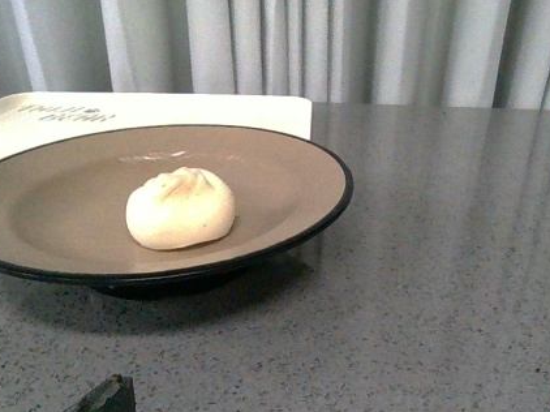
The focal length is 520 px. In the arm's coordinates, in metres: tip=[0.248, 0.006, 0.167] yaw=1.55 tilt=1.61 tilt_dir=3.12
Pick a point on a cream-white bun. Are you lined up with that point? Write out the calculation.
Cream-white bun: at (181, 209)
Going straight down, the gripper lands: below the picture
Error right in the picture ≈ -0.067 m
Error up in the picture ≈ 0.178 m
Picture right, in the arm's axes = (cos(yaw), sin(yaw)) = (cos(1.55), sin(1.55)) = (0.021, 1.000)
Picture up, in the arm's axes = (-sin(yaw), cos(yaw)) = (-1.000, 0.021)
Move = error right × picture right + error up × picture up = -0.067 × (0.021, 1.000) + 0.178 × (-1.000, 0.021) = (-0.179, -0.063) m
Target = tip + move = (0.248, 0.006) + (-0.179, -0.063) = (0.069, -0.057) m
Distance to move = √((-0.179)² + (-0.063)²) = 0.190 m
Lined up (within 0.02 m)? 0.190 ≥ 0.02, so no
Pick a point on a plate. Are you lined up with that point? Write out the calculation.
Plate: at (39, 215)
Going straight down, the gripper lands: below the picture
Error right in the picture ≈ -0.163 m
Error up in the picture ≈ 0.216 m
Picture right, in the arm's axes = (cos(yaw), sin(yaw)) = (cos(1.55), sin(1.55)) = (0.021, 1.000)
Picture up, in the arm's axes = (-sin(yaw), cos(yaw)) = (-1.000, 0.021)
Move = error right × picture right + error up × picture up = -0.163 × (0.021, 1.000) + 0.216 × (-1.000, 0.021) = (-0.219, -0.158) m
Target = tip + move = (0.248, 0.006) + (-0.219, -0.158) = (0.029, -0.152) m
Distance to move = √((-0.219)² + (-0.158)²) = 0.270 m
Lined up (within 0.02 m)? 0.270 ≥ 0.02, so no
